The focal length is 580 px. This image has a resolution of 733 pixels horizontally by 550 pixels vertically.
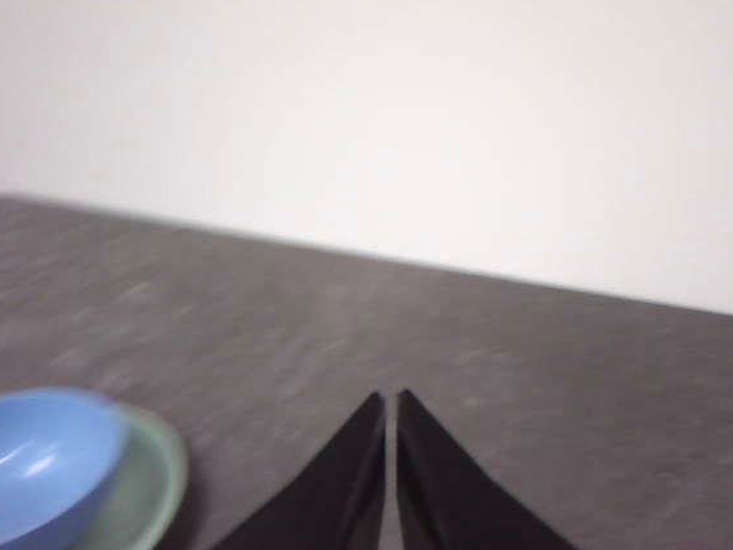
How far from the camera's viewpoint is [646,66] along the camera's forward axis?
61.1 cm

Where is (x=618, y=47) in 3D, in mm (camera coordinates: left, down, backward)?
(-269, -243, -610)

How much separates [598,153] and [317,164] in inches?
13.79

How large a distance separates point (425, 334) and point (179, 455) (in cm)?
28.1

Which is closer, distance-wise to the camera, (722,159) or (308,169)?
(722,159)

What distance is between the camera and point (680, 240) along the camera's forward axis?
26.64 inches

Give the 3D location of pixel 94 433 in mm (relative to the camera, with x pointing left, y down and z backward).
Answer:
(183, 107, -402)

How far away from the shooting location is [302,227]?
32.31 inches

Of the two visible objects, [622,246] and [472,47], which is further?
[622,246]

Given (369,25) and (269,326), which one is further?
(369,25)

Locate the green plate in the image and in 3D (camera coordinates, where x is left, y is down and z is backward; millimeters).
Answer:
(151, 486), at (149, 147, -413)

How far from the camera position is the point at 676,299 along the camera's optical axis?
2.322ft

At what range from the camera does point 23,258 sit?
760mm

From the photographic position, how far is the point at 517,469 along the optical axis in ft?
1.474

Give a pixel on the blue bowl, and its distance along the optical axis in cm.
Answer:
[31, 473], 40.8 cm

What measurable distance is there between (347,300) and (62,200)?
1.724 feet

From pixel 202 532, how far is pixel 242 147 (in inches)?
21.08

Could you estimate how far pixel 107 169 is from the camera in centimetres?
87.5

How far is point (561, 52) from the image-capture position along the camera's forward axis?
0.629 m
